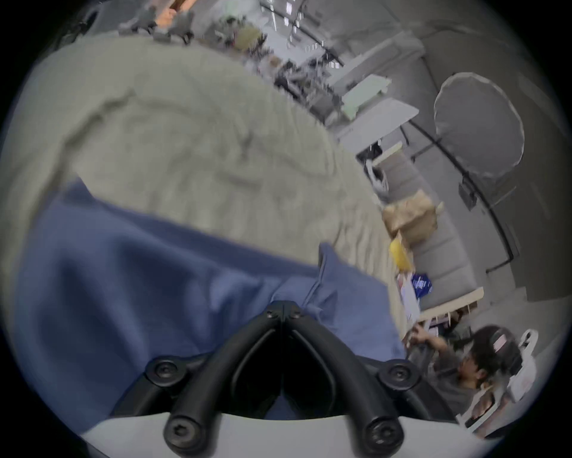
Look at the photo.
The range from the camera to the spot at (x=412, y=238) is 69.0 centimetres.
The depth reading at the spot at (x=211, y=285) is 11.0 centimetres.
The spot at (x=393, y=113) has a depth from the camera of 215.6 centimetres.
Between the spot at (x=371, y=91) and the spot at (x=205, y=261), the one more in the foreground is the spot at (x=205, y=261).
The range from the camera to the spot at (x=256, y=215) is 16.2 centimetres.
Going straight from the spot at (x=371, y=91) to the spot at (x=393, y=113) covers 117.9 centimetres.
